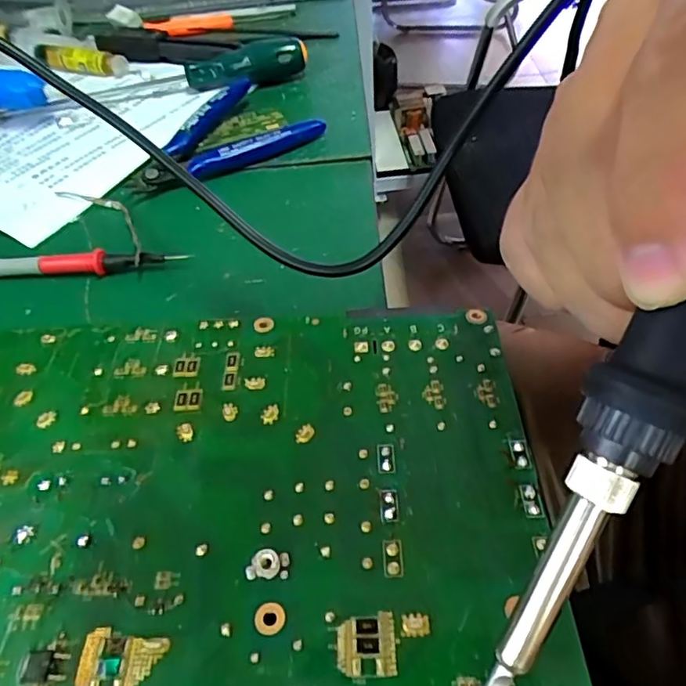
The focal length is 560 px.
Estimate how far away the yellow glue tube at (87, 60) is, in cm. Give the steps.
Opposite edges: (35, 55), (128, 66)
Physical span ≈ 7.5 cm
Span in the image = √((128 − 35)² + (66 − 55)²) = 94 px
Depth = focal length × physical span ÷ span in the image = 560 × 7.5 ÷ 94 = 44.7 cm
